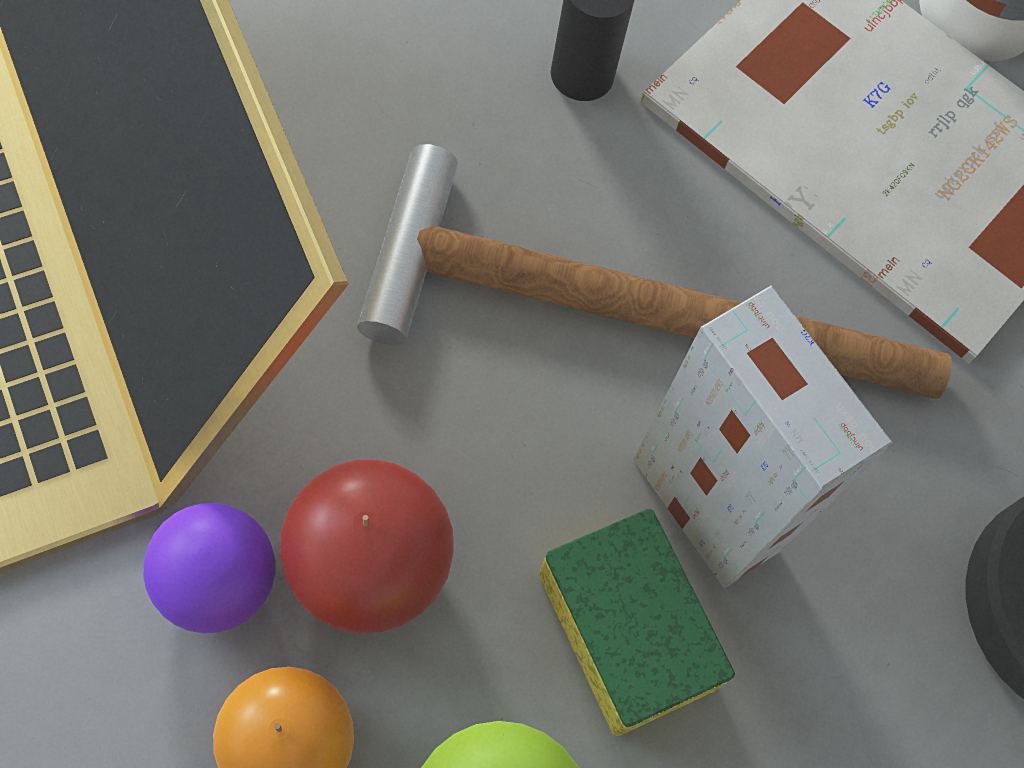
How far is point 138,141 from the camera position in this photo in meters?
0.631

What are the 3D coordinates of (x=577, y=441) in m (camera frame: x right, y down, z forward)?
(0.034, 0.030, 0.704)

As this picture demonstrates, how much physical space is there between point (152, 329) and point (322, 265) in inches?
6.20

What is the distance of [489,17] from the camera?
79.9 centimetres

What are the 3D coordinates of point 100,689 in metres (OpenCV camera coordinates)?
(-0.195, 0.145, 0.638)

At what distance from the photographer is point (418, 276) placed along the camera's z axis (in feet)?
2.327

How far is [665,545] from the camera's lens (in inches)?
25.43

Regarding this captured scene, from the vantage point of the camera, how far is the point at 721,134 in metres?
0.770

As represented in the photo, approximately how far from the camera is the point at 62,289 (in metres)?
0.700

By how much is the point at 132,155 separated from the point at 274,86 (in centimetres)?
15.2

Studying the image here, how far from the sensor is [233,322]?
58.1 centimetres

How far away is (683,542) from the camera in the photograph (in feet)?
2.258

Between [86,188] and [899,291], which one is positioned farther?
[899,291]

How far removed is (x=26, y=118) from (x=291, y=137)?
143 mm

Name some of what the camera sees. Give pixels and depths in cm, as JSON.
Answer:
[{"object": "box", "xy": [755, 436], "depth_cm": 55.3}, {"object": "sponge", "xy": [634, 621], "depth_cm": 63.1}]

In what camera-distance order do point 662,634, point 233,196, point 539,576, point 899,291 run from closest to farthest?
1. point 233,196
2. point 662,634
3. point 539,576
4. point 899,291

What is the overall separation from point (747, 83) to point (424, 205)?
0.211 metres

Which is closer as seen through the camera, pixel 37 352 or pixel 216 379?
pixel 216 379
